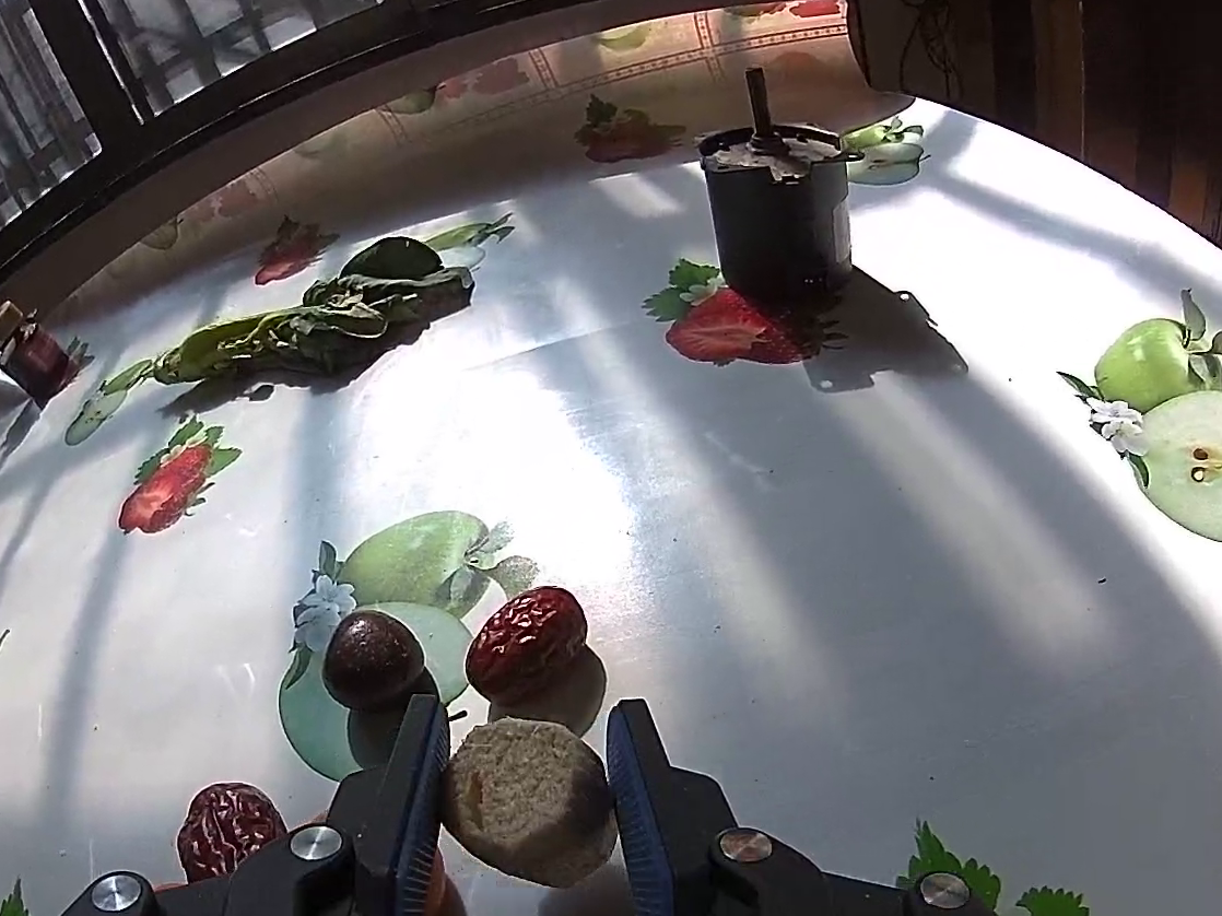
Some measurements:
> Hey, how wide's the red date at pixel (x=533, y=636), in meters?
It's about 0.020 meters across.
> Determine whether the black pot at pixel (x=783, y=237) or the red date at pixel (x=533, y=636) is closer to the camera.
That would be the red date.
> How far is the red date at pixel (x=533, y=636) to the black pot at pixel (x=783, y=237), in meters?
approx 0.179 meters
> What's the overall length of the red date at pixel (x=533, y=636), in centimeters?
Roughly 3.1 centimeters at its longest.
